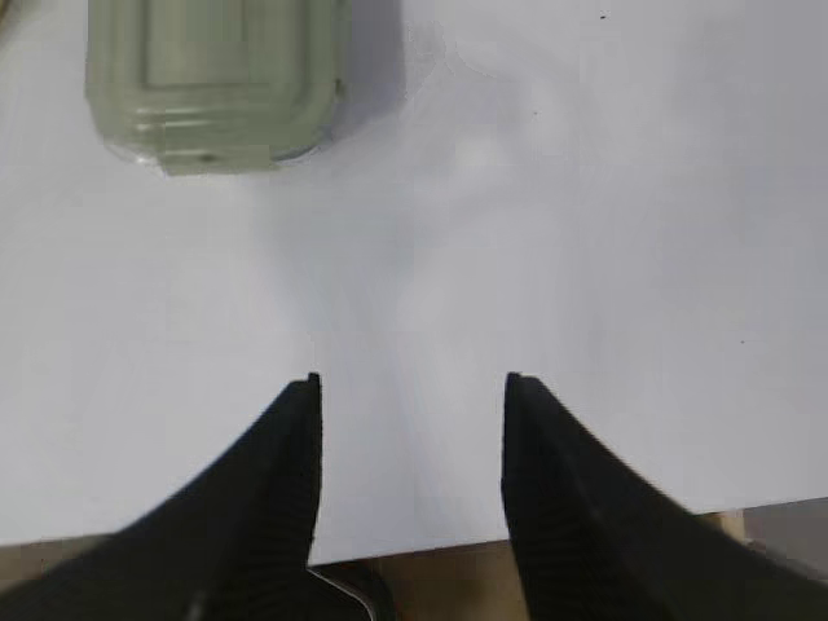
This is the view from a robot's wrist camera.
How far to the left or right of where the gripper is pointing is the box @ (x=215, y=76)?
left by 3.0 in

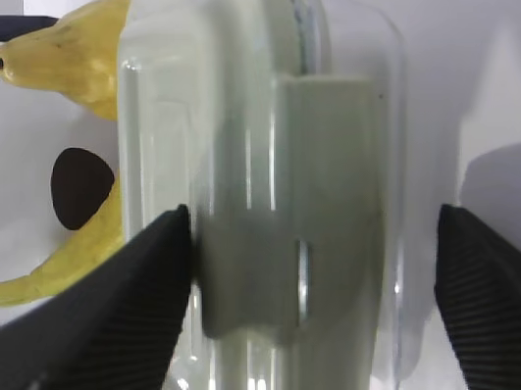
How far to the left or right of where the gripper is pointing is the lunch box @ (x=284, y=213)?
left by 0.2 in

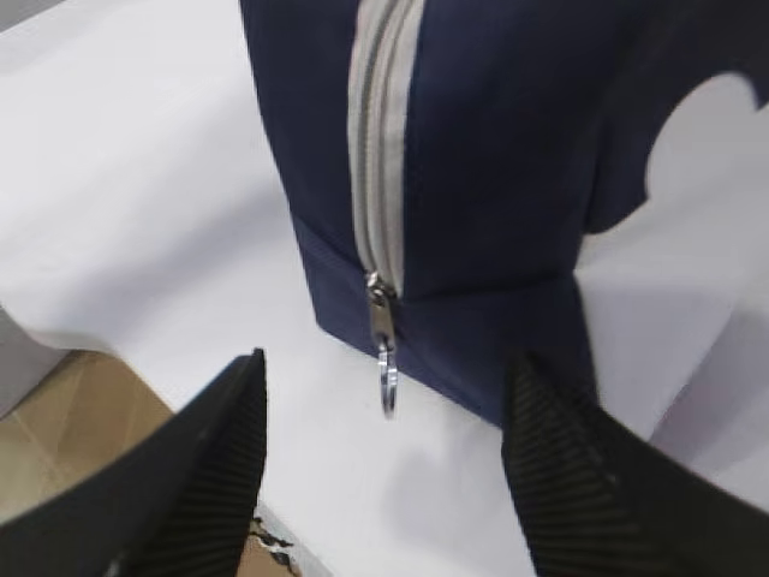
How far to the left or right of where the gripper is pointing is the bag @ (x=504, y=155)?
right by 1.1 in

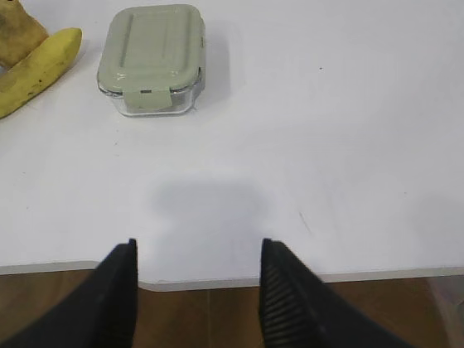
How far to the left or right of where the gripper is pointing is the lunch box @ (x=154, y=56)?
left by 1.4 in

